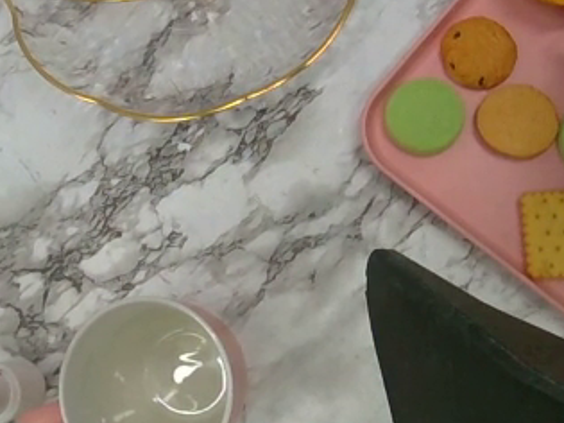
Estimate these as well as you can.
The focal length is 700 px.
- What distance is the pink mug @ 149,388 from the camera at?
- approx. 40.9 centimeters
- What distance separates the surface at 206,85 from the pink mug @ 149,388?
- approx. 18.9 centimeters
- Can you tell how far the surface at 199,25 is from the camera?
- approx. 44.8 centimeters
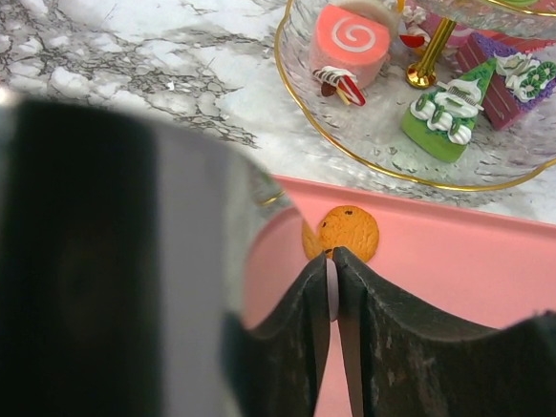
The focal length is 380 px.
- What distance is the pink swirl cake @ 352,43 from the camera at?
- approx. 27.4 centimeters
- What distance separates the green wedge cake @ 442,119 from the pink swirl cake @ 352,43?
- approx. 8.8 centimeters
- Can you tell how far the round biscuit @ 349,232 is from the camera?
- approx. 24.9 centimeters
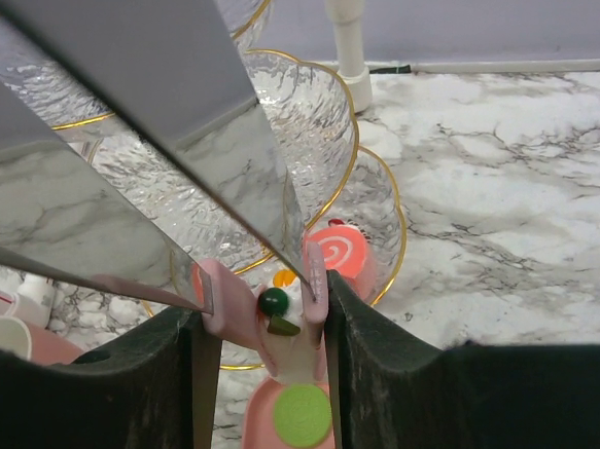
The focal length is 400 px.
- What distance is the surface at 242,235 from the camera at?
- approx. 40.1 centimeters
- What distance separates the pink swirl cake @ 334,256 from the small cake @ 291,357?
- approx. 18.2 centimeters
- Can you tell how far the small cake @ 291,357 is from the camera?
- approx. 13.5 centimeters
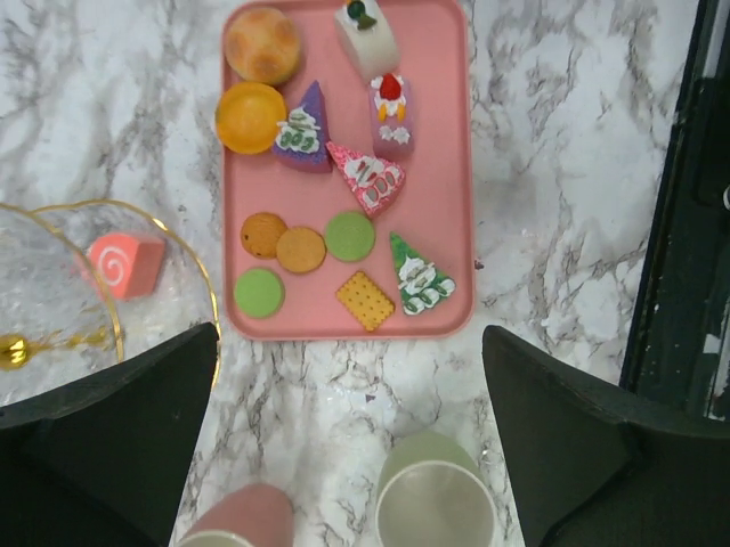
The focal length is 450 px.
- What distance is the pink tray @ 444,171 from the camera at?
- approx. 39.8 centimeters
- What distance separates the orange tart @ 250,117 from the pink tray @ 444,171?
- approx. 17.4 centimeters
- Can you tell how far the surface at 674,310 is from the camera?
- approx. 38.4 centimeters
